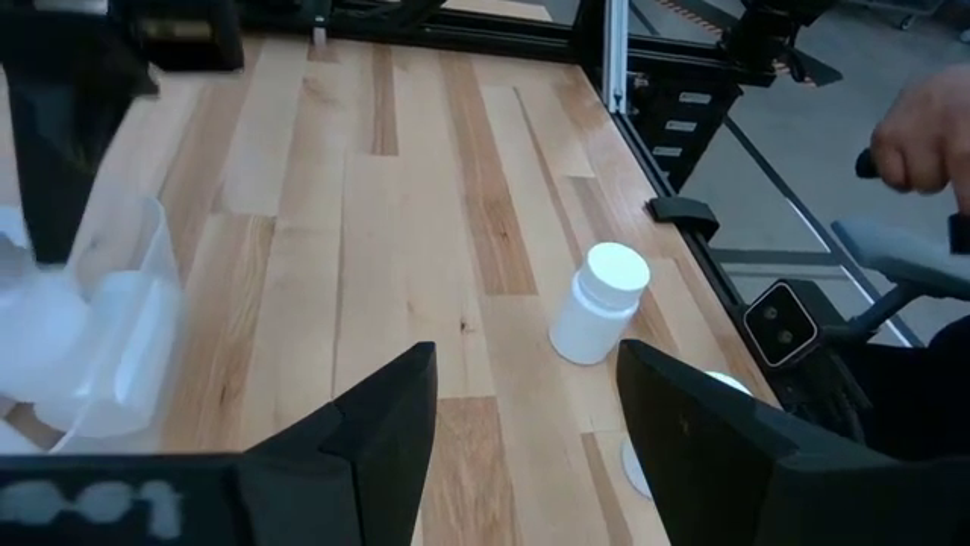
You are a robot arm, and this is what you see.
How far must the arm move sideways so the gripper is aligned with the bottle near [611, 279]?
5.4 centimetres to the right, approximately.
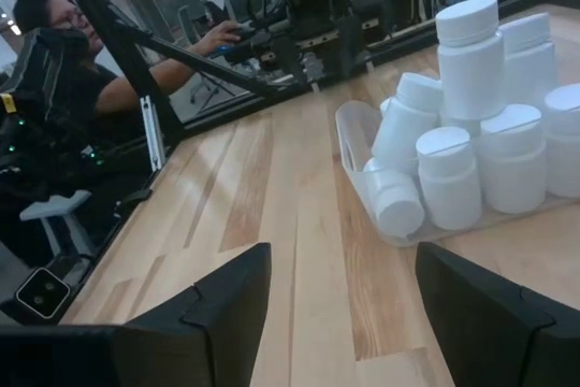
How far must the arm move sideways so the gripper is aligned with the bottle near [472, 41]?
8.8 centimetres to the right, approximately.
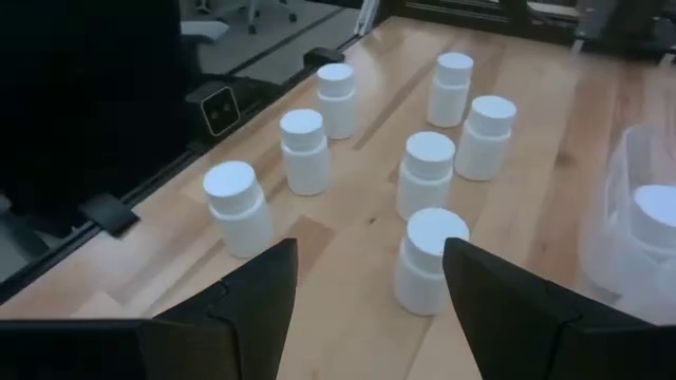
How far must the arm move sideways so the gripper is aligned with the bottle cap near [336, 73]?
1.3 centimetres to the left, approximately.
